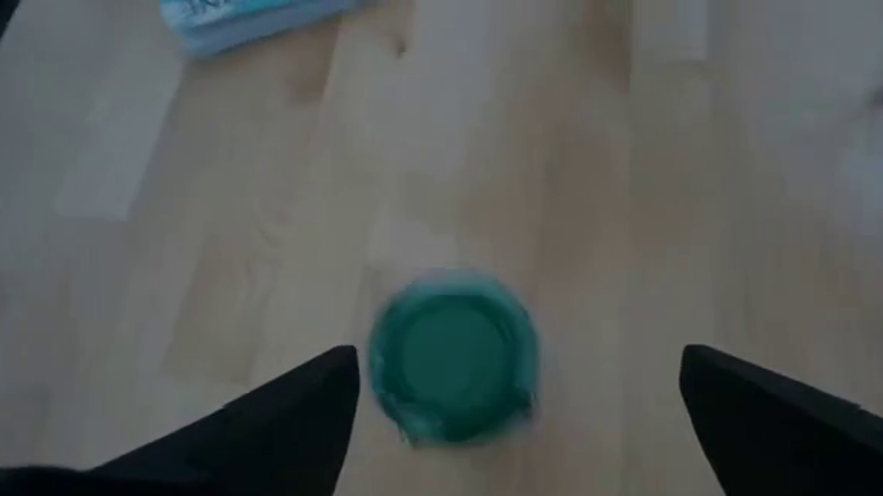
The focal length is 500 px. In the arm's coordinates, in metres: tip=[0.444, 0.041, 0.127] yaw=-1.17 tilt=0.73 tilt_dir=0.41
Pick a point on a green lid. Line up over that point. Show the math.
Green lid: at (450, 357)
Spot straight below the gripper: (517, 376)
Gap right in the picture ~ -0.016 m
Gap up in the picture ~ 0.005 m
Picture right, in the arm's axes = (cos(yaw), sin(yaw)) = (cos(-1.17), sin(-1.17)) = (0.390, -0.921)
Picture up, in the arm's axes = (-sin(yaw), cos(yaw)) = (0.921, 0.390)
Move = gap right * picture right + gap up * picture up = -0.016 * (0.390, -0.921) + 0.005 * (0.921, 0.390) = (-0.002, 0.017) m
Goal = tip + move = (0.444, 0.041) + (-0.002, 0.017) = (0.442, 0.058) m
Length of the move = sqrt((-0.002)**2 + 0.017**2) = 0.017 m
Lined up already (within 0.02 m)? 0.017 < 0.02, so yes
